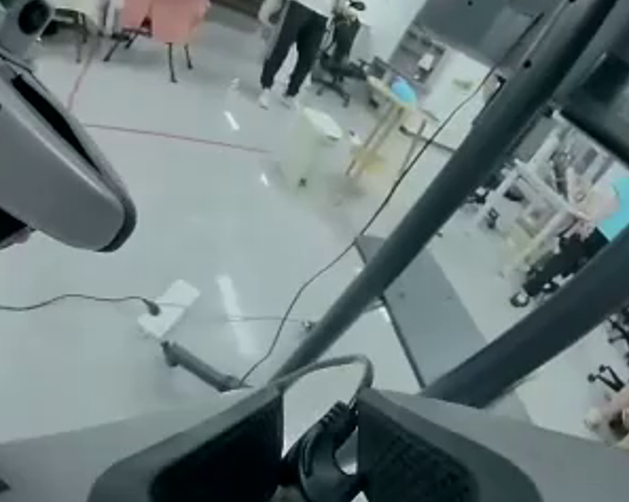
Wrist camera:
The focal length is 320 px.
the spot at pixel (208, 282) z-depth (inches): 44.8
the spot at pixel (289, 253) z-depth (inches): 57.1
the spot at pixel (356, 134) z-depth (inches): 118.8
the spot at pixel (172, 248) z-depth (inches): 45.8
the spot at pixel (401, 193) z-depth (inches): 99.1
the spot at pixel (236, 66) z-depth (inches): 117.2
